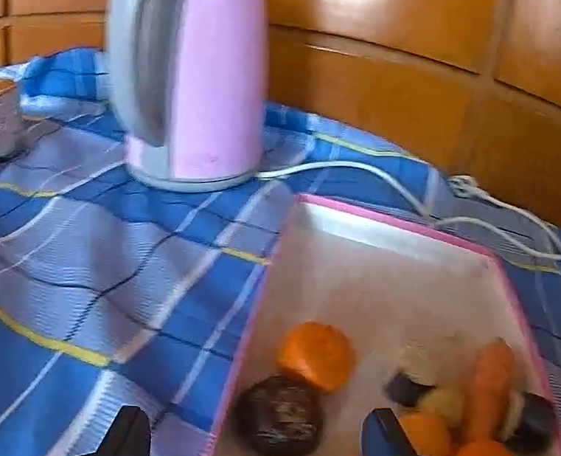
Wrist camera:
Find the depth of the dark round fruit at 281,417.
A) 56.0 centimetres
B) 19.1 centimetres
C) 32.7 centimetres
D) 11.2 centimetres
B
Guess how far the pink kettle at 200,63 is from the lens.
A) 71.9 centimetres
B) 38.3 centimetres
B
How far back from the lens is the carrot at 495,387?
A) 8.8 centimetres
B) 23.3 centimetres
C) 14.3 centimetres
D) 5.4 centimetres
B
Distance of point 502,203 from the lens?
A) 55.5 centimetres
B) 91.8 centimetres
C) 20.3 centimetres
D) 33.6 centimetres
A
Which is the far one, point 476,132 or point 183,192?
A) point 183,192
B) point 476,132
B
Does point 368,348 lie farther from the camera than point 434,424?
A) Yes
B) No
A
